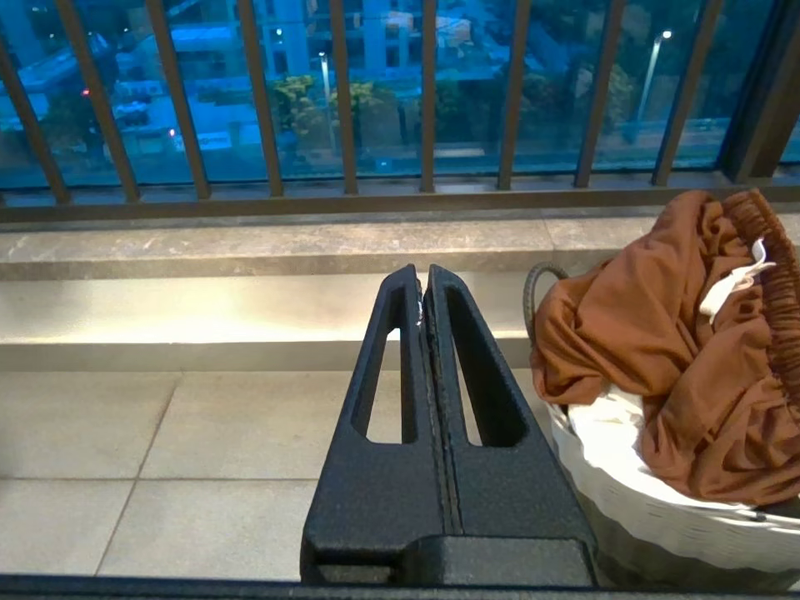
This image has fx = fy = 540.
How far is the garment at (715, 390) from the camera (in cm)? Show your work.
Actual span: about 26.4 cm
Endpoints: (621, 251), (788, 499)
Apparent span = sqrt((788 - 621)^2 + (499 - 251)^2) = 299 px
Depth = focal length * actual span / apparent span = 540 * 26.4 / 299 = 47.7 cm
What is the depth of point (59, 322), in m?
1.028
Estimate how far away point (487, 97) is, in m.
0.846
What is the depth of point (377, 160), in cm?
92.5
